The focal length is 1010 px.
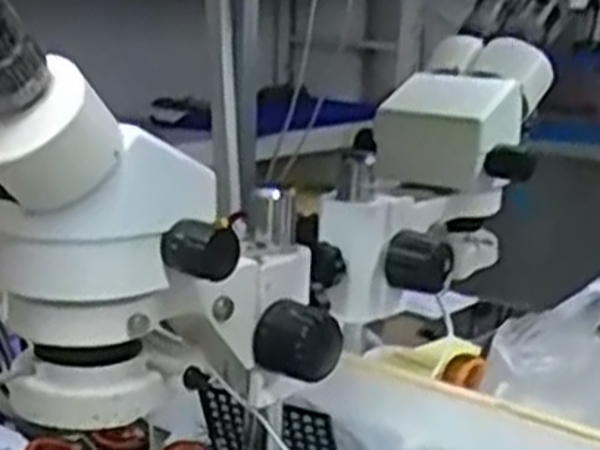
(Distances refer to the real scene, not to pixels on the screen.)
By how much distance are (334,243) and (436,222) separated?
0.119 m

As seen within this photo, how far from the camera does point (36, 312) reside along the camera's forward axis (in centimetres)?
56.7

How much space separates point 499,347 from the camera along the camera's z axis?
2.571 feet

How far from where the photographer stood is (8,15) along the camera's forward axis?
50.7cm

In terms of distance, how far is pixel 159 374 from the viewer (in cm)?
61.2

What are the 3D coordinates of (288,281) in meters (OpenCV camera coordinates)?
(-0.008, 0.040, 0.698)

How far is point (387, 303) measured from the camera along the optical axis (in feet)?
2.877

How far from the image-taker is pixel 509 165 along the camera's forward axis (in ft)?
3.112

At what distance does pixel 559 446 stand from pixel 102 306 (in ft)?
1.116

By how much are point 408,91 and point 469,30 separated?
0.101 metres

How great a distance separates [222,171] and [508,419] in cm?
56.9

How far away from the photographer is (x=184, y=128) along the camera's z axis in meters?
2.240

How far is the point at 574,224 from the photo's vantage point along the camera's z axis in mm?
2366

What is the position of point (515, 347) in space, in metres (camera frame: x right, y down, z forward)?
(0.167, 0.097, 0.791)

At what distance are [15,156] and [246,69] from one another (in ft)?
2.286

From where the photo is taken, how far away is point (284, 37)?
2.597m

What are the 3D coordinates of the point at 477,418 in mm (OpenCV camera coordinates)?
(130, 143, 739)
